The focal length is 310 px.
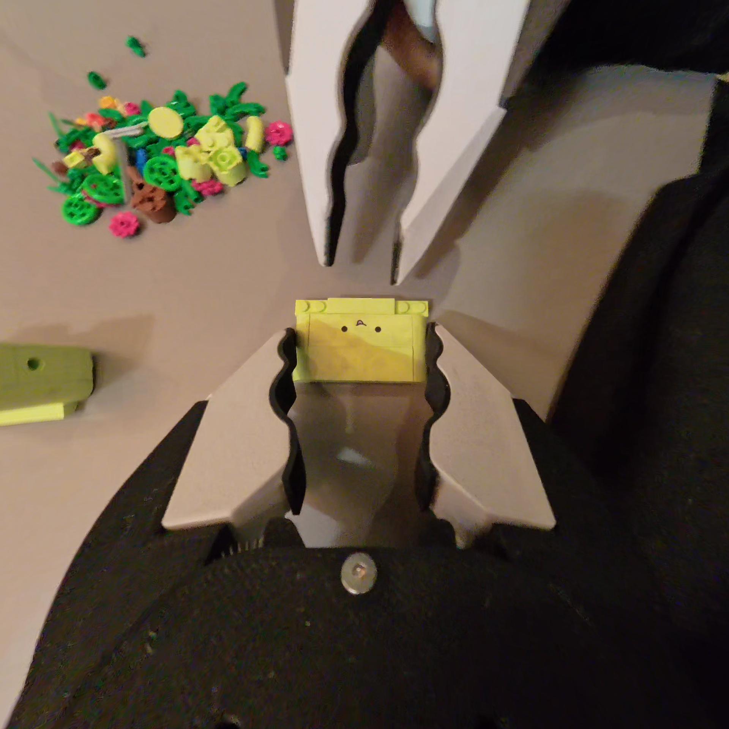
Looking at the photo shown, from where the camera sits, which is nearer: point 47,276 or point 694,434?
point 694,434

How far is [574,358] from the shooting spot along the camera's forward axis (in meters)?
0.144

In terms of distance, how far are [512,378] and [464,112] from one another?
0.352 ft

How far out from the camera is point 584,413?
0.423 feet

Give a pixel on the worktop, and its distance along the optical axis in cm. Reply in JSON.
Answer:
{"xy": [197, 295], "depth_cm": 15.8}

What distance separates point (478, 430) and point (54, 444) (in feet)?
0.620

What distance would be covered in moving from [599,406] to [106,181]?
266 mm

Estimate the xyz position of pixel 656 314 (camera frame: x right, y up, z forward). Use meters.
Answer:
(0.119, 0.020, 0.124)

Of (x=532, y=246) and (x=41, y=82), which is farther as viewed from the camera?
(x=41, y=82)

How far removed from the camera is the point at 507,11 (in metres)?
0.084

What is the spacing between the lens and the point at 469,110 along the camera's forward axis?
3.74 inches

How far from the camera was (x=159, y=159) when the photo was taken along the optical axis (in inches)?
6.42

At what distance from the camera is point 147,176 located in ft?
0.529

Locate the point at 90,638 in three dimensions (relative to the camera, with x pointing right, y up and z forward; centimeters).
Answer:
(-4.1, -4.1, 4.6)

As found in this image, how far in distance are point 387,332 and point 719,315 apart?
117 mm

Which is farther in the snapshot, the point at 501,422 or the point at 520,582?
the point at 501,422

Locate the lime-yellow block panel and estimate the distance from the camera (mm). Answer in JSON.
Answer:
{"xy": [361, 347], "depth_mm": 142}

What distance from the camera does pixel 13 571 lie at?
0.134 meters

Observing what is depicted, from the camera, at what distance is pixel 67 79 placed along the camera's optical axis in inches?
7.37
